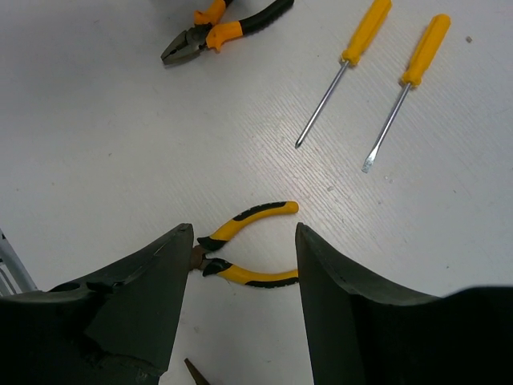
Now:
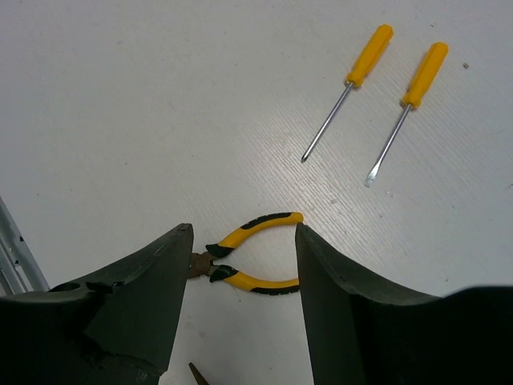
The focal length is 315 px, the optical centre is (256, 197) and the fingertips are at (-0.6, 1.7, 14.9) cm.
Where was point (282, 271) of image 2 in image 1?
[278, 262]
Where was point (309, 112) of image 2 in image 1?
[303, 94]
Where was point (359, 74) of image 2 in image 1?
[355, 52]
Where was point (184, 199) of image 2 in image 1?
[173, 190]
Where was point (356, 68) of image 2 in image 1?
[352, 45]
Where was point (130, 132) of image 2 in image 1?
[112, 121]
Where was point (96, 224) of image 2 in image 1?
[81, 218]
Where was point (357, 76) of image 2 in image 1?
[353, 53]
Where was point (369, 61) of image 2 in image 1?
[366, 36]
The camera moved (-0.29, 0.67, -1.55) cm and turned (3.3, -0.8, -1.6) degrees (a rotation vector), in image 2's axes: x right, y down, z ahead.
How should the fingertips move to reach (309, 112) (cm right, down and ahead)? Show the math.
Match in image 1: (303, 94)
Lens distortion: small
With the camera's turn undone = (303, 94) rotated by (-3.3, 0.8, 1.6) degrees = (309, 115)
Disparity in y = 115 - 112 = 3 px, too small to triangulate
Depth ≈ 32.3 cm
Right of the camera = (x - centre x) · depth / focal length = (309 - 256) · 32.3 / 315 = 5.4 cm
Down from the camera = (y - centre y) · depth / focal length = (112 - 197) · 32.3 / 315 = -8.7 cm
From the fingertips = (right, down, depth) - fingertips = (5.4, -8.7, 32.3) - (-0.6, 1.7, 14.9) = (6.0, -10.4, 17.4) cm
Between the fingers? no
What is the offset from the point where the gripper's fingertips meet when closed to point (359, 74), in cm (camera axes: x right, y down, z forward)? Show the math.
Match in image 1: (355, 52)
Lens distortion: small
With the camera's turn undone = (355, 52) rotated by (-3.3, 0.8, 1.6) degrees = (361, 76)
Disparity in x = 361 - 359 = 2 px, too small to triangulate
Depth ≈ 31.2 cm
Right of the camera = (x - centre x) · depth / focal length = (359 - 256) · 31.2 / 315 = 10.2 cm
Down from the camera = (y - centre y) · depth / focal length = (74 - 197) · 31.2 / 315 = -12.2 cm
From the fingertips = (right, down, depth) - fingertips = (10.2, -12.2, 31.2) - (-0.6, 1.7, 14.9) = (10.8, -13.9, 16.3) cm
Between the fingers? no
